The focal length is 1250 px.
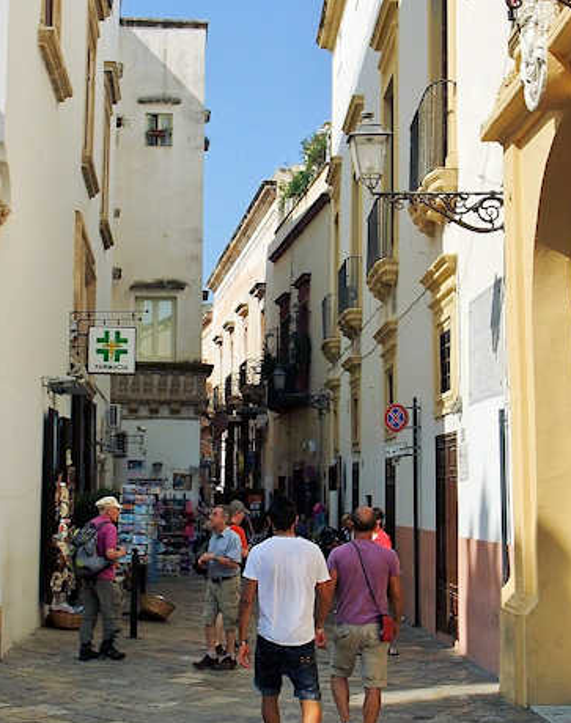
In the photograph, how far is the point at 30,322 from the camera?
48.1ft

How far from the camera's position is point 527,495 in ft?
32.2

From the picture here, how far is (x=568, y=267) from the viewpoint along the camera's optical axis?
9.84 metres

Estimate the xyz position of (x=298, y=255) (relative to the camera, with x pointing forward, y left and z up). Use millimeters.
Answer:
(35507, -357, 3015)

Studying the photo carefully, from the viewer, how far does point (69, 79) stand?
1711 centimetres

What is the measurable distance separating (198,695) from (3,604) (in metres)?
2.79

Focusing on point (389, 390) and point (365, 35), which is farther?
point (365, 35)

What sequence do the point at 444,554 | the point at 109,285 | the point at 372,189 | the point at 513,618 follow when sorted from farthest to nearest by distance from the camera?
the point at 109,285 > the point at 444,554 > the point at 372,189 > the point at 513,618

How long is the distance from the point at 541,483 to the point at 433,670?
337cm

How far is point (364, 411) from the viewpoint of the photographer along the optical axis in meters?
22.5

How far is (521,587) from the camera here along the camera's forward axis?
995 centimetres

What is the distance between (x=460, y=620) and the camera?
13519 millimetres

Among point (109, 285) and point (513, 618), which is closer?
point (513, 618)

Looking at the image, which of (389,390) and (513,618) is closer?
(513,618)

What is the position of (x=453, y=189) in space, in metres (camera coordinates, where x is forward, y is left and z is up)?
(13.65, -1.83, 1.88)

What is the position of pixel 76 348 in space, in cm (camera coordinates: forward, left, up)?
(1902, 319, 20)

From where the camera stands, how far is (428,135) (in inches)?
581

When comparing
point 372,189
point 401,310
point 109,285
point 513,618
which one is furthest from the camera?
point 109,285

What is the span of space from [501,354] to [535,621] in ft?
8.67

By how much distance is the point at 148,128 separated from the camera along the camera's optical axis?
32.0 m

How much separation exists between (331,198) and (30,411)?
15.3 m

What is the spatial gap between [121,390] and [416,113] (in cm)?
1585

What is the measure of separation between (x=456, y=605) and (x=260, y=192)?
3095 centimetres
